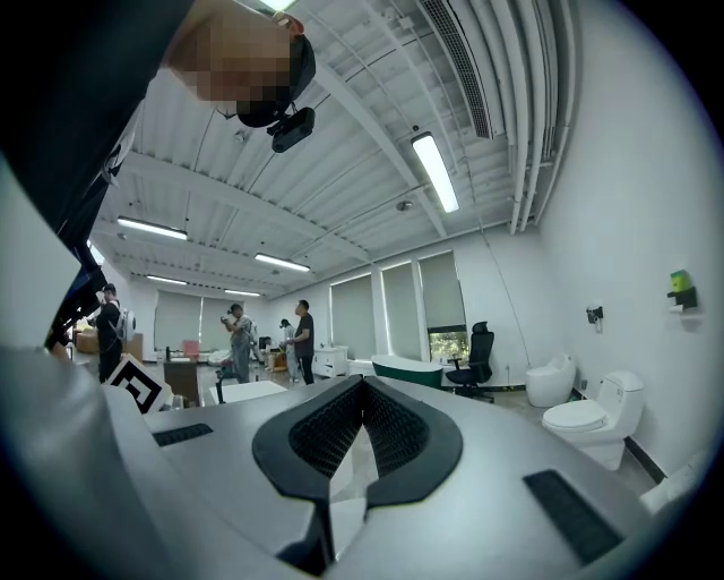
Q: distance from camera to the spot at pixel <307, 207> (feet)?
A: Somewhere near 7.3 feet.
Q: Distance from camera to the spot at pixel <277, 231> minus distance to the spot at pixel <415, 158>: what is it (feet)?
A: 3.7 feet.
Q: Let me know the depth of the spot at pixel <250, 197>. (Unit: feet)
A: Roughly 5.8 feet from the viewpoint.
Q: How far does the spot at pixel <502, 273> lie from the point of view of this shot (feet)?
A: It's roughly 7.6 feet from the lens.
